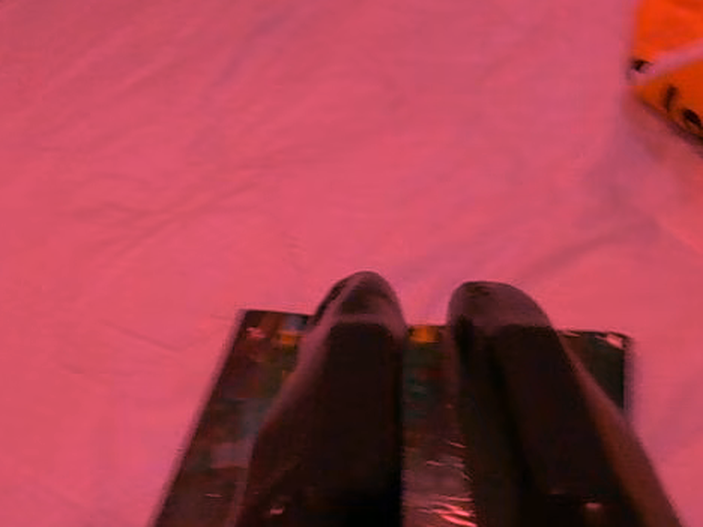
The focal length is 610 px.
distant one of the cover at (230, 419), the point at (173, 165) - the point at (173, 165)
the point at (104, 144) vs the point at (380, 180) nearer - the point at (380, 180)
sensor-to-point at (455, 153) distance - 28.6 cm
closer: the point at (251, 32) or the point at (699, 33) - the point at (699, 33)
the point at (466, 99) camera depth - 31.2 cm
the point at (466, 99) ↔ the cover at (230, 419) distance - 19.8 cm
